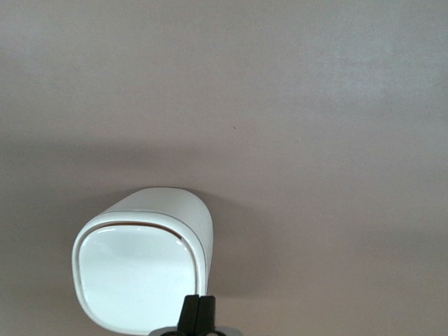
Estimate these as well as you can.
> distance from camera to the lid?
(A) 29 centimeters (B) 69 centimeters (C) 105 centimeters (D) 45 centimeters
A
> What width must the gripper clear to close on the lid?
(A) 12 centimeters (B) 5 centimeters
A
